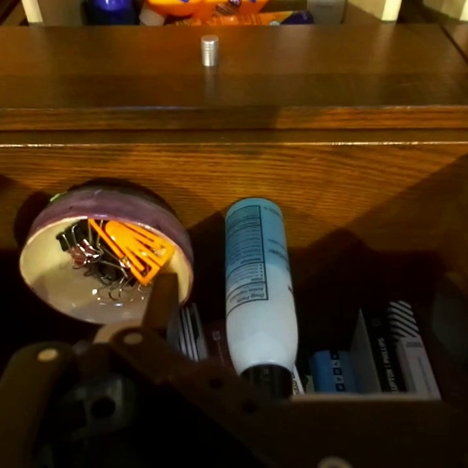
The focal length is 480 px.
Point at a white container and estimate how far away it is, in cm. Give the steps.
Location: (262, 325)
Opposite edges: (226, 298), (293, 297)
Size in pixels = √((293 - 226)² + (298 - 297)²) = 67 px
Physical size ≈ 3.8 cm
Distance from the camera = focal length · physical size / size in pixels = 480 · 3.8 / 67 = 27.2 cm
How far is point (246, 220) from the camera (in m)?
0.307
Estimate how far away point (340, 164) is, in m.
0.300
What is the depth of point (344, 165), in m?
0.300
